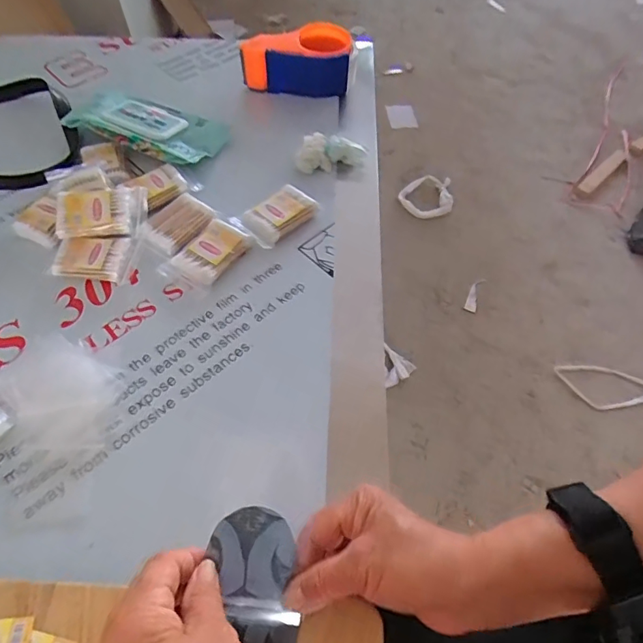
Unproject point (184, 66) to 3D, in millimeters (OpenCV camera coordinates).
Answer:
(-212, -396, 755)

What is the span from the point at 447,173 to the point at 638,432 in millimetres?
819

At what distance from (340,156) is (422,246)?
0.649 metres

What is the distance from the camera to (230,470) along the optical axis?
40.7cm

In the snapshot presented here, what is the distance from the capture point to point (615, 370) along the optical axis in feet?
3.159

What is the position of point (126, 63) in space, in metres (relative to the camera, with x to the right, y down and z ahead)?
(-0.299, -0.396, 0.745)

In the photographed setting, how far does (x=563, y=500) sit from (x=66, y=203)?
0.530 m

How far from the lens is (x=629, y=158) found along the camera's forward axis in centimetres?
131.6

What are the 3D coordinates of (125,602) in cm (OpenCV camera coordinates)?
(-9.6, 13.7, 23.7)

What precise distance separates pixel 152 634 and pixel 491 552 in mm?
173

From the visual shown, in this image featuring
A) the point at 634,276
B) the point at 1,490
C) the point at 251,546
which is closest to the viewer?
the point at 251,546

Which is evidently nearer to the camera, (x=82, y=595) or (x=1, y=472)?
(x=82, y=595)

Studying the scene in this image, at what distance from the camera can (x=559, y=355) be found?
100.1 cm

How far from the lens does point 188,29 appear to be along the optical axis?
156.8cm

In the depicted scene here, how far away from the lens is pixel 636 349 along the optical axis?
99.1 centimetres

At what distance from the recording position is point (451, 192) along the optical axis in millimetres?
1276

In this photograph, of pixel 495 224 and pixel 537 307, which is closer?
pixel 537 307

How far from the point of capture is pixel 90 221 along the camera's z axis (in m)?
0.520

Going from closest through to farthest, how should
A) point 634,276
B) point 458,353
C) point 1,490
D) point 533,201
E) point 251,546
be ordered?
point 251,546 < point 1,490 < point 458,353 < point 634,276 < point 533,201

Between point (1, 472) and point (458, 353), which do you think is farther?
point (458, 353)

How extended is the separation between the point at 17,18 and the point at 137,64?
602 mm

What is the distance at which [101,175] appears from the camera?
556 mm

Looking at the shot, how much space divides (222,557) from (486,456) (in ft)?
2.352
